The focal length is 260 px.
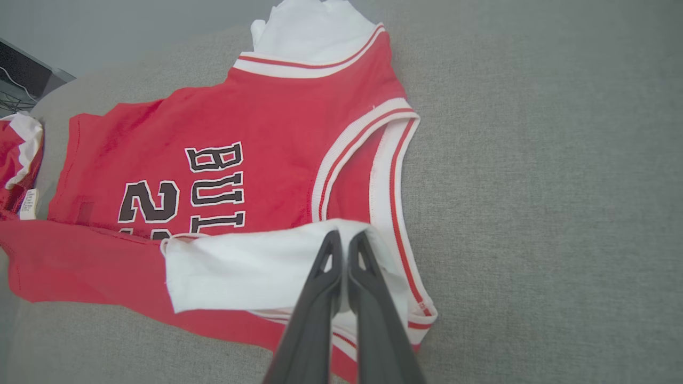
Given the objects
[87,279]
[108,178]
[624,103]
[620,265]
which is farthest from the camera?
[108,178]

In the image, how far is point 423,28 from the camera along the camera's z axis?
22.4cm

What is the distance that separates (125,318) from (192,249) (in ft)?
0.544

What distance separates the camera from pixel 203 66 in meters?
0.301

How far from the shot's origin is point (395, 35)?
0.230 meters

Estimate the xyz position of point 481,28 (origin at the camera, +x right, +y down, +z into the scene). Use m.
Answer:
(0.113, -0.151, 0.208)

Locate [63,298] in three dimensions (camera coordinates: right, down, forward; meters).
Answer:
(-0.284, 0.086, 0.255)

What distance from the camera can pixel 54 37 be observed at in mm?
653

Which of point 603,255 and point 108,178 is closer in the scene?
point 603,255

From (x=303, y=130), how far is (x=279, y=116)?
3.1 centimetres

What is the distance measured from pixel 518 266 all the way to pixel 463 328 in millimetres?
49

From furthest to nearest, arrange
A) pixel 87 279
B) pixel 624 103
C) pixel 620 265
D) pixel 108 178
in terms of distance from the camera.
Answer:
pixel 108 178
pixel 87 279
pixel 624 103
pixel 620 265

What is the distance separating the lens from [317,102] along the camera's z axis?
0.710ft

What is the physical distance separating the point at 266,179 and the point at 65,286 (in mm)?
239

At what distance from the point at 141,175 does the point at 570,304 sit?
36.0cm

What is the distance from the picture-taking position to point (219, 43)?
31.6 cm

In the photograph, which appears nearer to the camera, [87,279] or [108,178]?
[87,279]

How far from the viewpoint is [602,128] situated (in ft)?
0.523

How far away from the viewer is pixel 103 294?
0.777ft

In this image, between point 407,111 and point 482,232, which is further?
point 407,111

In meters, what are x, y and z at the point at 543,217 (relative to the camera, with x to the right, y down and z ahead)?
(0.121, 0.002, 0.155)

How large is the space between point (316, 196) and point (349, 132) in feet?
0.176

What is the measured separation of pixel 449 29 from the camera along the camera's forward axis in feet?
0.709
